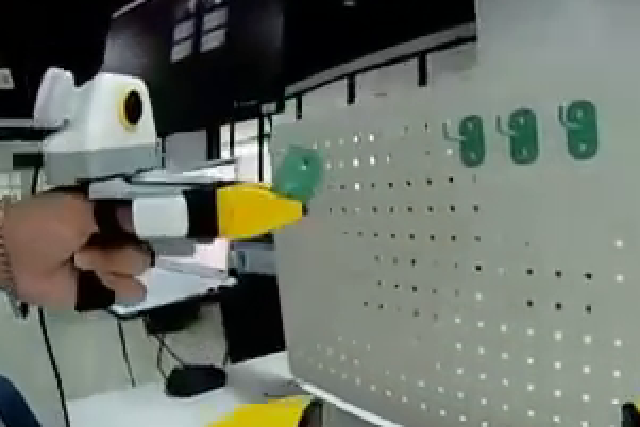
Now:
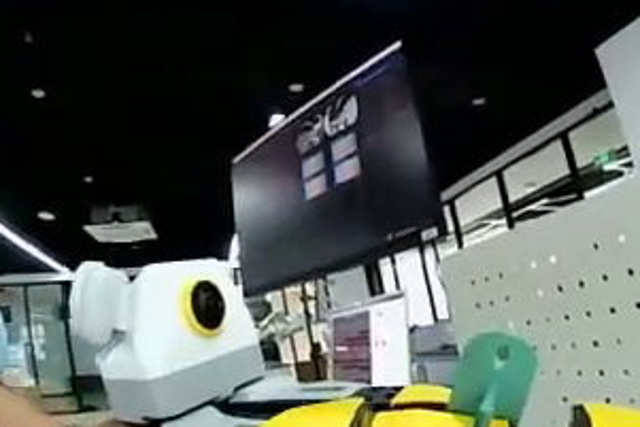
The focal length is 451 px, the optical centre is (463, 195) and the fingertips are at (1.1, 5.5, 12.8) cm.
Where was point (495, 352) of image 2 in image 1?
[302, 159]
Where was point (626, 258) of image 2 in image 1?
[406, 144]
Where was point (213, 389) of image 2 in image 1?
[124, 168]
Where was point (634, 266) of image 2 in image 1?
[410, 152]
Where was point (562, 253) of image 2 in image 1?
[363, 134]
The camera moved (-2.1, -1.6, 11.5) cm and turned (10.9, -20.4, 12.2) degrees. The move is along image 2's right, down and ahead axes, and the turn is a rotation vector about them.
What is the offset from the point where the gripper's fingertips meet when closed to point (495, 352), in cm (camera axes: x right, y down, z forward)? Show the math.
Same point in image 1: (302, 159)
Lens distortion: too large to triangulate
Depth ≈ 16.0 cm
Right of the camera ≈ 1.2 cm
Down from the camera ≈ 5.8 cm
Offset = (right, down, depth) - fingertips = (1.2, 5.8, 16.0) - (1.1, 5.5, 12.8) = (0.1, 0.3, 3.2) cm
Between the fingers? no
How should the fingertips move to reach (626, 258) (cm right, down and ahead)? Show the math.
Same point in image 1: (406, 144)
Lens distortion: too large to triangulate
Depth ≈ 31.8 cm
Right of the camera ≈ 12.1 cm
Down from the camera ≈ 4.7 cm
Offset = (right, down, depth) - fingertips = (12.1, 4.7, 31.8) - (1.1, 5.5, 12.8) = (11.0, -0.8, 19.0) cm
Between the fingers? no
